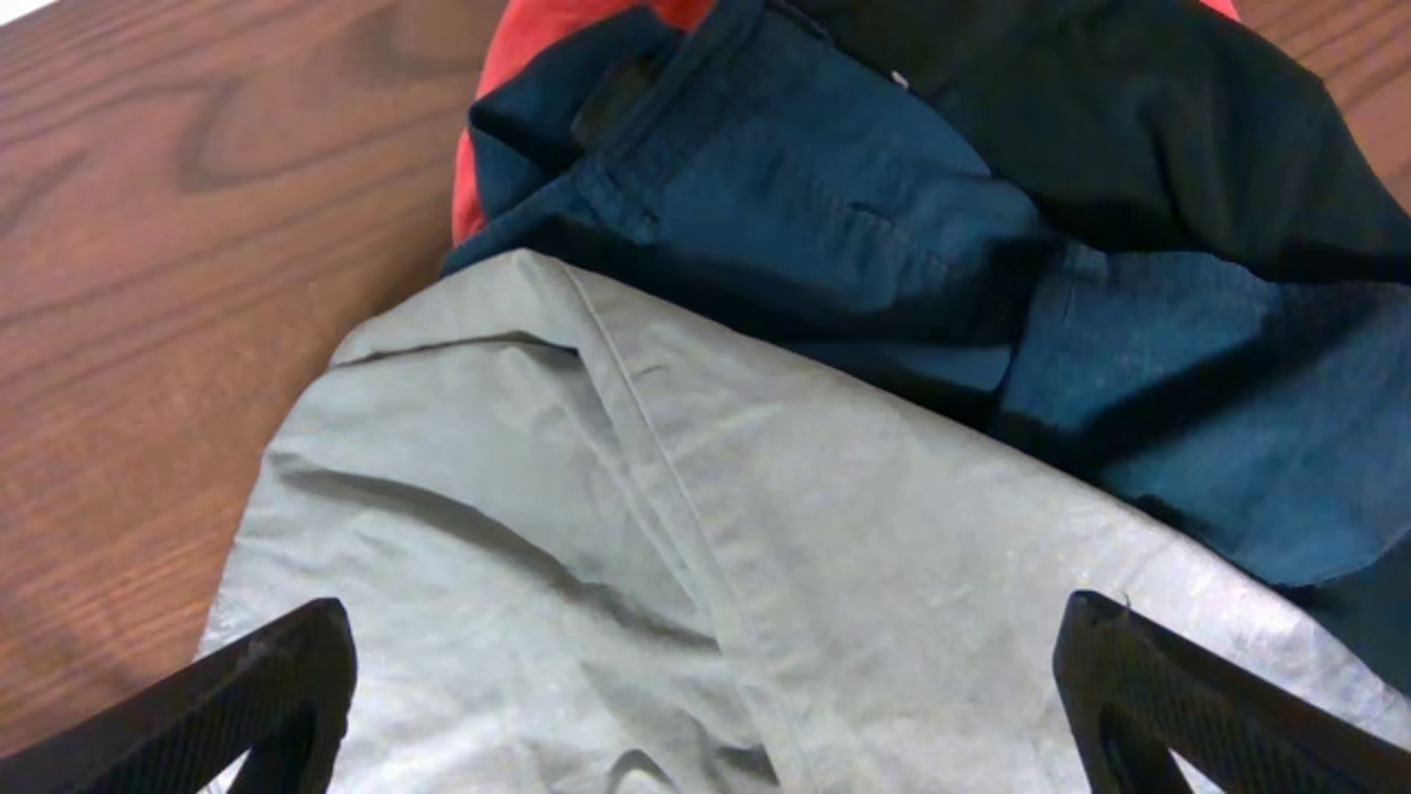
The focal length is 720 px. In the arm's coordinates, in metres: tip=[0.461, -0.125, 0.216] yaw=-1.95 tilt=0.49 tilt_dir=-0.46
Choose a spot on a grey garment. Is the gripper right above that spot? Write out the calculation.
Grey garment: at (702, 576)
Going straight down, the gripper lands at: (682, 533)
Gap right in the image: about 0.006 m
Gap up in the image: about -0.014 m
Image right, in the arm's axes = (cos(yaw), sin(yaw)) = (cos(-1.95), sin(-1.95)) = (-0.370, -0.929)
Image up, in the arm's axes = (-sin(yaw), cos(yaw)) = (0.929, -0.370)
Move = gap right * image right + gap up * image up = 0.006 * (-0.370, -0.929) + (-0.014) * (0.929, -0.370) = (-0.015, 0.000) m
New position = tip + move = (0.461, -0.125) + (-0.015, 0.000) = (0.446, -0.125) m
Distance to move = sqrt((-0.015)^2 + 0.000^2) = 0.015 m
Lined up (within 0.02 m)? 0.015 < 0.02, so yes
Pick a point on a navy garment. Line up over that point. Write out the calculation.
Navy garment: at (772, 190)
Going straight down, the gripper lands at: (682, 533)
Gap right in the image: about 0.034 m
Gap up in the image: about 0.125 m
Image right, in the arm's axes = (cos(yaw), sin(yaw)) = (cos(-1.95), sin(-1.95)) = (-0.370, -0.929)
Image up, in the arm's axes = (-sin(yaw), cos(yaw)) = (0.929, -0.370)
Move = gap right * image right + gap up * image up = 0.034 * (-0.370, -0.929) + 0.125 * (0.929, -0.370) = (0.104, -0.078) m
New position = tip + move = (0.461, -0.125) + (0.104, -0.078) = (0.565, -0.203) m
Distance to move = sqrt(0.104^2 + (-0.078)^2) = 0.130 m
Lined up before the move (within 0.02 m)? 0.130 >= 0.02, so no
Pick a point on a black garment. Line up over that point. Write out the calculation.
Black garment: at (1173, 142)
Going straight down, the gripper lands at: (682, 533)
Gap right in the image: about 0.221 m
Gap up in the image: about 0.164 m
Image right, in the arm's axes = (cos(yaw), sin(yaw)) = (cos(-1.95), sin(-1.95)) = (-0.370, -0.929)
Image up, in the arm's axes = (-sin(yaw), cos(yaw)) = (0.929, -0.370)
Move = gap right * image right + gap up * image up = 0.221 * (-0.370, -0.929) + 0.164 * (0.929, -0.370) = (0.071, -0.266) m
New position = tip + move = (0.461, -0.125) + (0.071, -0.266) = (0.532, -0.391) m
Distance to move = sqrt(0.071^2 + (-0.266)^2) = 0.275 m
Lined up before the move (within 0.02 m)? 0.275 >= 0.02, so no
